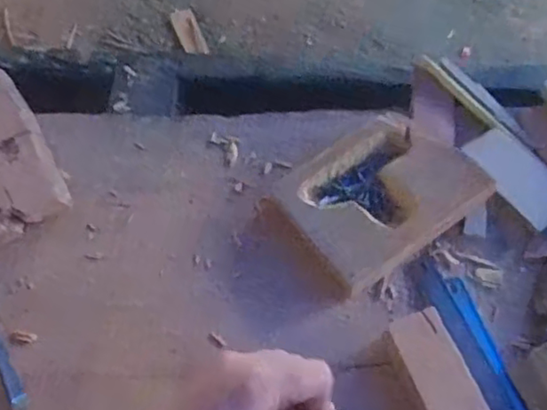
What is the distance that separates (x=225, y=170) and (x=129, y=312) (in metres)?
0.14

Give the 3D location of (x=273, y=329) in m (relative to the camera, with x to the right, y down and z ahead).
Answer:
(0.000, 0.090, 0.461)

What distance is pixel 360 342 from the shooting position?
454mm

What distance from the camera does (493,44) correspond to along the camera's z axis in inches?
60.90

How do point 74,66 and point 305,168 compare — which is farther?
point 74,66

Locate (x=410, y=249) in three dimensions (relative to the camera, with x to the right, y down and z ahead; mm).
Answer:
(105, 34, 483)

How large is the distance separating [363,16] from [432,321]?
135.2 centimetres

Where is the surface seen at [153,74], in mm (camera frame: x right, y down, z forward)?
(-111, -121, 596)

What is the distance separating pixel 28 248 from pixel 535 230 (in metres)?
0.39

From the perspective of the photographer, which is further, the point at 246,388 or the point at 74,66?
the point at 74,66

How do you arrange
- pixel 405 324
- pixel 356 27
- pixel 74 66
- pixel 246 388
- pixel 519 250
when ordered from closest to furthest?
1. pixel 246 388
2. pixel 405 324
3. pixel 519 250
4. pixel 74 66
5. pixel 356 27

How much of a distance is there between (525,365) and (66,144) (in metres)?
0.40

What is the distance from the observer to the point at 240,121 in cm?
55.5

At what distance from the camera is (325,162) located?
510 millimetres

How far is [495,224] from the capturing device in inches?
19.32

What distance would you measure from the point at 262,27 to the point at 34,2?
0.59m

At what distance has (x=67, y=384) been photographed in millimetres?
447

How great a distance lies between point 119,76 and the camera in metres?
0.60

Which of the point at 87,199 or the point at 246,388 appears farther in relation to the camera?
the point at 87,199

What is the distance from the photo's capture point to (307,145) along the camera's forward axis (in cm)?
53.2

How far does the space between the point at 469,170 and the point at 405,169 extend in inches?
1.93

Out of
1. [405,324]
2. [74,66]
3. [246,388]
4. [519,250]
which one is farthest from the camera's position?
[74,66]

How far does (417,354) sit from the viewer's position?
414mm
